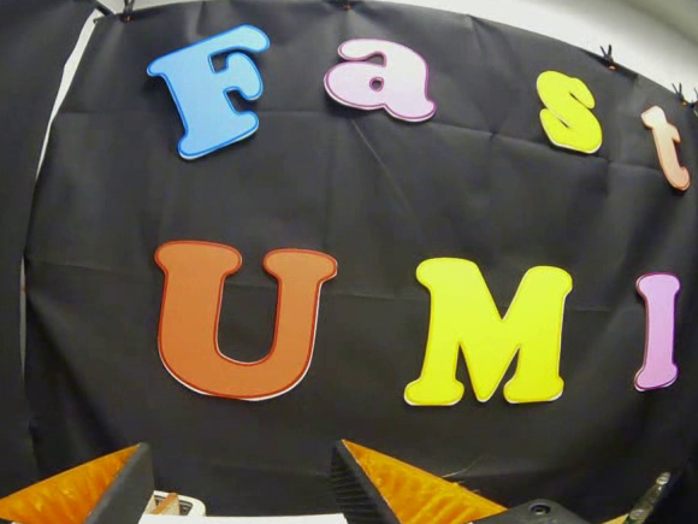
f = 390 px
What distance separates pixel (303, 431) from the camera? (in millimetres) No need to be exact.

557 mm

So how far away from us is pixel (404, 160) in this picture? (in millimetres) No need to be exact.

649 mm

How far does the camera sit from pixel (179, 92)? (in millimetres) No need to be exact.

617 mm

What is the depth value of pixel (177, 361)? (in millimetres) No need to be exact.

542 mm

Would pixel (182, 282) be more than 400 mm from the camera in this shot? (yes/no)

Yes

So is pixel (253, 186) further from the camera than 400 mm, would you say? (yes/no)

Yes

